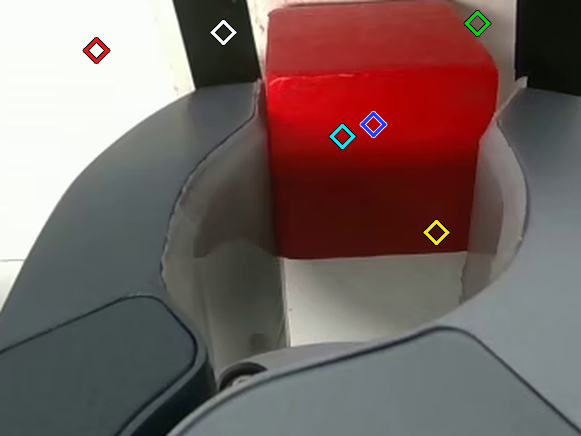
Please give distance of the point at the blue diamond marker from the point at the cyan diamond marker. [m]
0.006 meters

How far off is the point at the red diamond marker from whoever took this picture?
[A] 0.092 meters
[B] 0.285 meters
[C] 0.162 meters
C

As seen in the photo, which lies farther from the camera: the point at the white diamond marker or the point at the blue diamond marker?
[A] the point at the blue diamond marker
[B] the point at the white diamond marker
B

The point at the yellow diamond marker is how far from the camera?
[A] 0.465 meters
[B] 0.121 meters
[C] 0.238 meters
B

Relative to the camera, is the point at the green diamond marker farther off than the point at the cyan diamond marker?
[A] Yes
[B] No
A

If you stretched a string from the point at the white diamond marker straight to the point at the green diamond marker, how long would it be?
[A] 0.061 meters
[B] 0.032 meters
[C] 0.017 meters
A

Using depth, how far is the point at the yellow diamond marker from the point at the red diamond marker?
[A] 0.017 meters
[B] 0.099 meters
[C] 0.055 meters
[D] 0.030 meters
B

